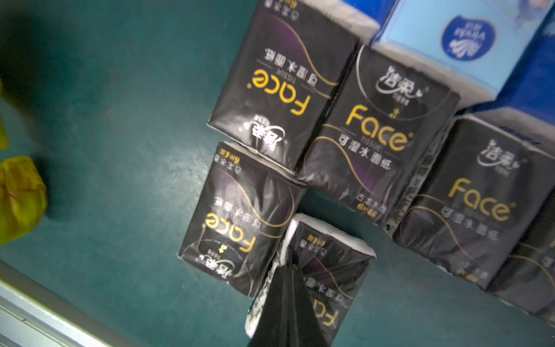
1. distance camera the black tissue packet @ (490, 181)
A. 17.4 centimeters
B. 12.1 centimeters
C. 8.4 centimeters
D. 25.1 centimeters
C.
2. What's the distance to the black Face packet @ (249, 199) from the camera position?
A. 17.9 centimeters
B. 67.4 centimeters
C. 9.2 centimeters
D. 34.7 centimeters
C.
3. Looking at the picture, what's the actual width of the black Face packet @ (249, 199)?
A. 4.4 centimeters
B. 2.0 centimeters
A.
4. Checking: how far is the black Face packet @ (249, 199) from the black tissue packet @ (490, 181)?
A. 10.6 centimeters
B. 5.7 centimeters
A.
